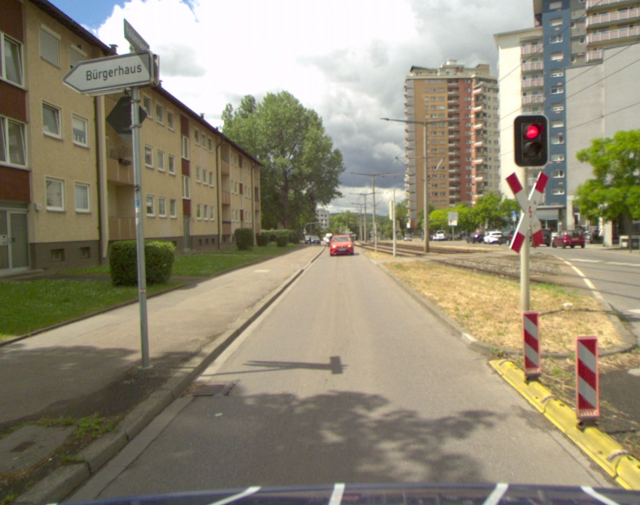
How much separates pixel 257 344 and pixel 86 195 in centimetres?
1635

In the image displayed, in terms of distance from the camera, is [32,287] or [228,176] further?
[228,176]

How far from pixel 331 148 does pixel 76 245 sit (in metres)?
49.3

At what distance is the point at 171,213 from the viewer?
30.0m

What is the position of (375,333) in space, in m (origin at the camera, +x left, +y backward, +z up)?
(-0.96, -8.20, -1.36)

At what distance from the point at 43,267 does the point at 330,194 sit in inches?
2229

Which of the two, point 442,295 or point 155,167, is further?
point 155,167

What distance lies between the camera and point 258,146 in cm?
6605

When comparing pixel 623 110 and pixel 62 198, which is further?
pixel 623 110

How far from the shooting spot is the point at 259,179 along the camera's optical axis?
58297mm

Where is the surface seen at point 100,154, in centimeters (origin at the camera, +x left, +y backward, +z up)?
(953, -2137, 430)

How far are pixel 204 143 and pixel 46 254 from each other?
69.0 feet

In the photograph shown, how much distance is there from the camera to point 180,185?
3157cm

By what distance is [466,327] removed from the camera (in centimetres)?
757

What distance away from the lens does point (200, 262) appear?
2297cm

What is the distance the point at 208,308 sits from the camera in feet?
35.1

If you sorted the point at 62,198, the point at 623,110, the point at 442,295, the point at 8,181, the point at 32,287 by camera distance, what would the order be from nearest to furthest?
the point at 442,295 < the point at 32,287 < the point at 8,181 < the point at 62,198 < the point at 623,110

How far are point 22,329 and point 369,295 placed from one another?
7.95 metres

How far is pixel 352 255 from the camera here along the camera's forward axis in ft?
113

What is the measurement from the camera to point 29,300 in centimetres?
1139

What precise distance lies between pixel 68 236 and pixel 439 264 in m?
16.1

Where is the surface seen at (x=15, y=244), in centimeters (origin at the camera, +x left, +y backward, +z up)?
(1011, -1653, 27)

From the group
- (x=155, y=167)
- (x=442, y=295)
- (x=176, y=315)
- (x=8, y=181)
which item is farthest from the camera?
(x=155, y=167)
